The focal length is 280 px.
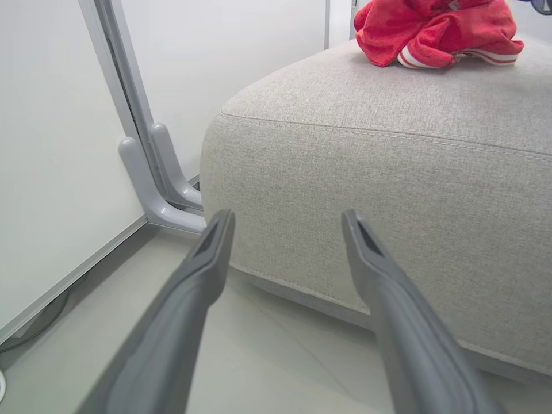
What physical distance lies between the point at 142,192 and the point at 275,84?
378 mm

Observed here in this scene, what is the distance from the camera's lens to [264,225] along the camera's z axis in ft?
1.09

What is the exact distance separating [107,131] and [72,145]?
0.206ft

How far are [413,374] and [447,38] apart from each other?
0.34 meters

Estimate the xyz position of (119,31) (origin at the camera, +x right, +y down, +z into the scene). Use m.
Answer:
(-0.262, -0.293, 0.464)

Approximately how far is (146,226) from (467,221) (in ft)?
2.20

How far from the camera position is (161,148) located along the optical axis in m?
0.59

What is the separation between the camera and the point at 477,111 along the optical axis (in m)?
0.22

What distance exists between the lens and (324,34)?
1.30 meters

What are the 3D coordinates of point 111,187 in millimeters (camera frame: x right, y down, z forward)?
(-296, -35, 521)

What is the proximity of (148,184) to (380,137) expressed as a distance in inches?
19.43

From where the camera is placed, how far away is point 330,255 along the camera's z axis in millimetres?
304

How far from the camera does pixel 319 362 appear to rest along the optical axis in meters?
0.41

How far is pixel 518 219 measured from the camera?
0.20 metres

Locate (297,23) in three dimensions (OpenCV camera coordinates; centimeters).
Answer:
(8.2, -70.2, 103.3)

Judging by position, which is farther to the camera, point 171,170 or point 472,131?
point 171,170

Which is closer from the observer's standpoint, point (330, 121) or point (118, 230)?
point (330, 121)

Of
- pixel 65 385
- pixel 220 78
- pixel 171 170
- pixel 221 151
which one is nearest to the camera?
pixel 221 151

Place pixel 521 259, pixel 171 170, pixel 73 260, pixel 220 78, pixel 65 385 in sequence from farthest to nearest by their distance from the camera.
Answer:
1. pixel 220 78
2. pixel 171 170
3. pixel 73 260
4. pixel 65 385
5. pixel 521 259

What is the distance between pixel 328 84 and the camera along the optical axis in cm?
30.3

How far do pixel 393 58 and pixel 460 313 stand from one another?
28.4cm

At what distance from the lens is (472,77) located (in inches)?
10.31

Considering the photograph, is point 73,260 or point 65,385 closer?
point 65,385
